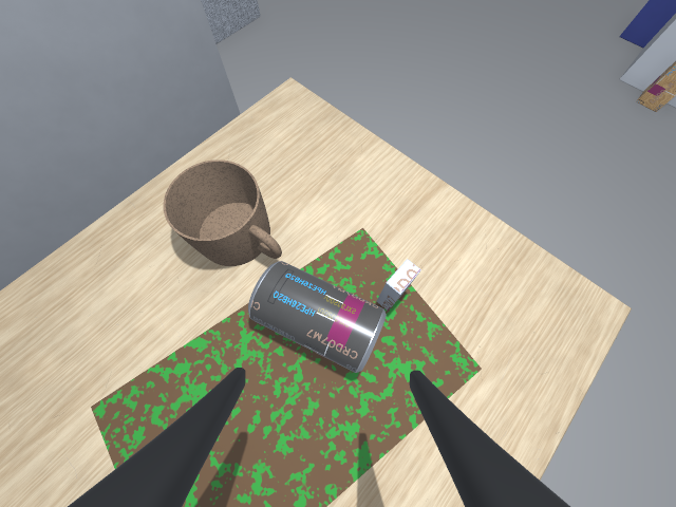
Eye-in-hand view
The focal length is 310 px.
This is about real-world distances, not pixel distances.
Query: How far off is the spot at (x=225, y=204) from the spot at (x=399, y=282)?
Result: ~0.241 m
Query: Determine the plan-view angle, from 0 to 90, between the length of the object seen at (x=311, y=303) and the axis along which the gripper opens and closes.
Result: ~25°
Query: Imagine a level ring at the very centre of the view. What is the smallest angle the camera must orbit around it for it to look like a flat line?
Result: ~67°
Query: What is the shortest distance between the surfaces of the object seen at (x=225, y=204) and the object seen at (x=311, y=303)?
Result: ~0.007 m
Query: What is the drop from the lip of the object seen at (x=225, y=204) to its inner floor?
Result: ~0.075 m
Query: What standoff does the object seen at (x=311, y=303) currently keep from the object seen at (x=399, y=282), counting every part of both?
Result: ~0.011 m
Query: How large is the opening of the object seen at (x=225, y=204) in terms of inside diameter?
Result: ~0.089 m
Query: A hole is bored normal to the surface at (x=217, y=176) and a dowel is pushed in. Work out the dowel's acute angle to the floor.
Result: ~1°
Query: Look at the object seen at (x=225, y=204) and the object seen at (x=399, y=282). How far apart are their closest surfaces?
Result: ~0.111 m
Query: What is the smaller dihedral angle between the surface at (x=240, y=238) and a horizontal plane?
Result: ~89°
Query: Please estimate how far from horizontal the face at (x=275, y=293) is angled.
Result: ~8°
